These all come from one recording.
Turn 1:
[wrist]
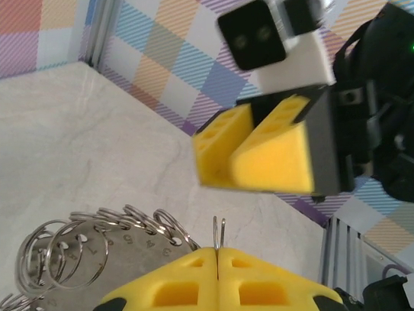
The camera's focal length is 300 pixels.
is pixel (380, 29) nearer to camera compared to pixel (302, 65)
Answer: Nope
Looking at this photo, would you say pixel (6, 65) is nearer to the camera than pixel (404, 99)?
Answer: Nope
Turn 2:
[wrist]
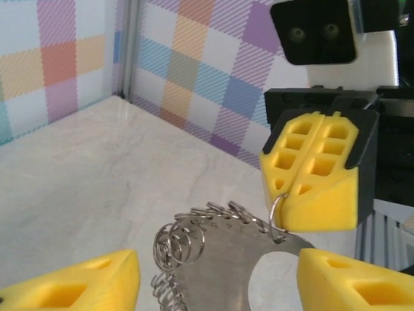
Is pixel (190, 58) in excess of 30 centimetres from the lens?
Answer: Yep
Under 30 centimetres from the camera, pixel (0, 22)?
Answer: Nope
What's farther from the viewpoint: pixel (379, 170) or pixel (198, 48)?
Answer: Pixel (198, 48)
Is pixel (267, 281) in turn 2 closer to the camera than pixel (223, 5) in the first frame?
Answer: Yep
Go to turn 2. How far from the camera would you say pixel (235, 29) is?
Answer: 67.9 centimetres
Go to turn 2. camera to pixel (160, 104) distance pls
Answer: 87.8 centimetres
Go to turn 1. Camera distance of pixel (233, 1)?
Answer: 61.4 centimetres
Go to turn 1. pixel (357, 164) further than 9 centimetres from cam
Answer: Yep
